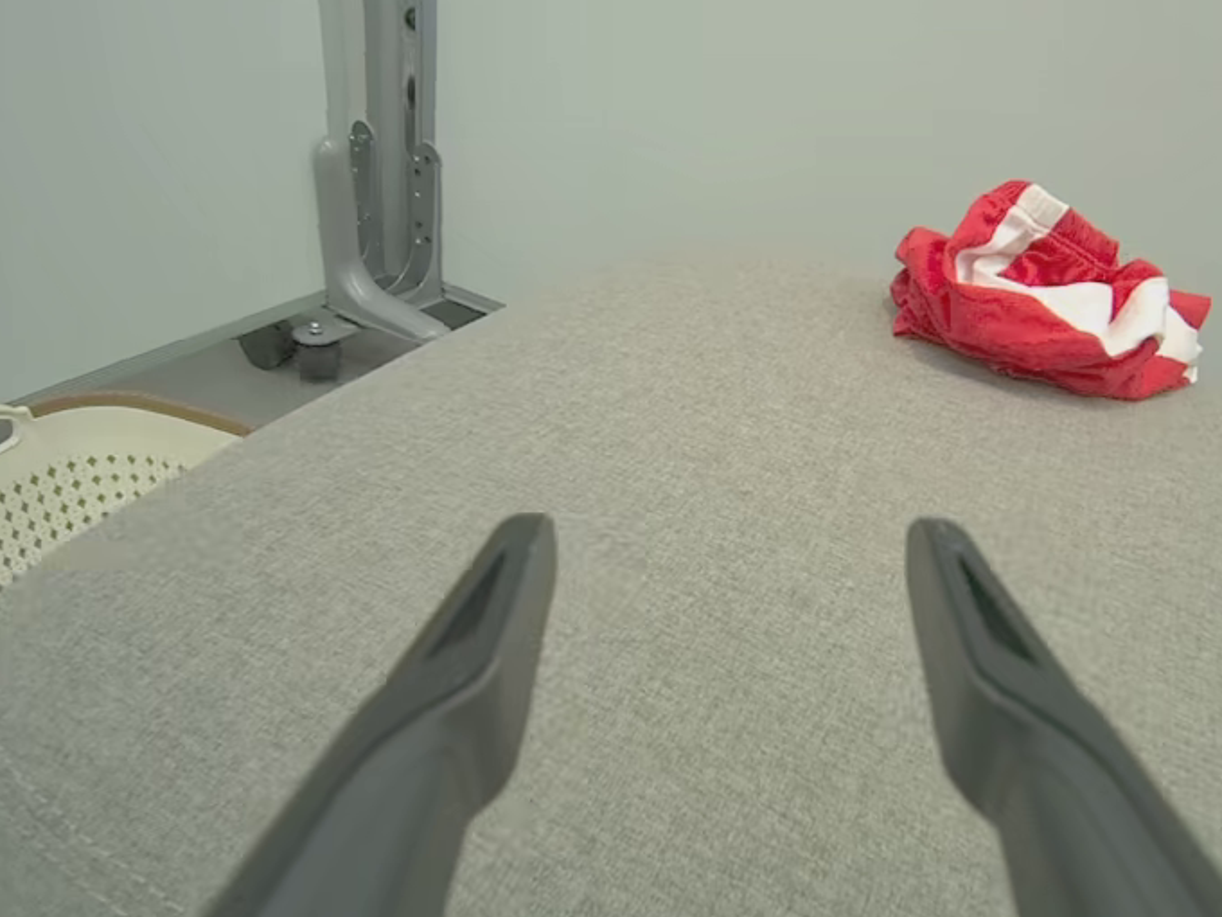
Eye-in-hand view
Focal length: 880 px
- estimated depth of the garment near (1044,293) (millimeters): 396
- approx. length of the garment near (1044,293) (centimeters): 16
